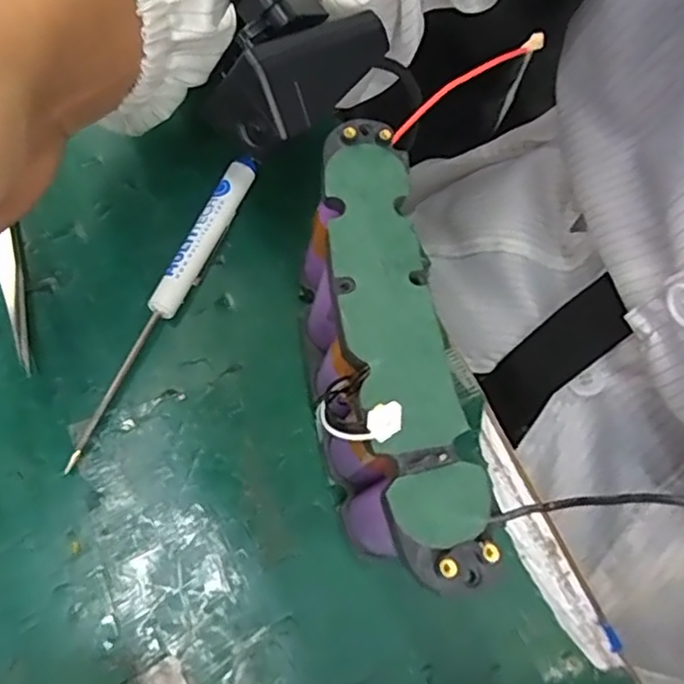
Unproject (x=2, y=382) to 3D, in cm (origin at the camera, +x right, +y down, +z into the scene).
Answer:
(-12.0, 1.5, 21.5)

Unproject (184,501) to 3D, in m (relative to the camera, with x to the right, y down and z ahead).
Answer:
(-0.054, 0.053, 0.218)

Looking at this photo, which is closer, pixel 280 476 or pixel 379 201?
pixel 379 201

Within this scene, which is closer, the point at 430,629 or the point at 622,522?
the point at 430,629

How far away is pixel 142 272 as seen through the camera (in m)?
0.236

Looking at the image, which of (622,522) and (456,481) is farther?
(622,522)

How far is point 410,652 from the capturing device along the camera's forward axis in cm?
21.9

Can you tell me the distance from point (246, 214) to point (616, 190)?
7.98 inches

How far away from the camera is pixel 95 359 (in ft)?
0.740

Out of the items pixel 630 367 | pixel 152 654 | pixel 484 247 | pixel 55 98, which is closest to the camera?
pixel 55 98

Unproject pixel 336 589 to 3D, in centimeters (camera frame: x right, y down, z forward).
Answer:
(-0.3, 7.9, 22.1)

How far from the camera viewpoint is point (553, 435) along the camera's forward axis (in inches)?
14.96

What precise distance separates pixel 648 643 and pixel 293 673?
26.2 cm

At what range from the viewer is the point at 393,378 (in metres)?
0.158

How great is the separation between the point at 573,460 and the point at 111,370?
262 millimetres

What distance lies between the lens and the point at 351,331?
0.162 m

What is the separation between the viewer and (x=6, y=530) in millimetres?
206

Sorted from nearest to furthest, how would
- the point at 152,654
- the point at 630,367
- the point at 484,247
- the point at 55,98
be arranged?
the point at 55,98 < the point at 152,654 < the point at 630,367 < the point at 484,247

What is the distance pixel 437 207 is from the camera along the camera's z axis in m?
0.469

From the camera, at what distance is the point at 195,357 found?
0.232 m

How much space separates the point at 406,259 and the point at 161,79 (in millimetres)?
96

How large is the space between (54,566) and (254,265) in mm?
124

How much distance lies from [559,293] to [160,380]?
0.840 ft
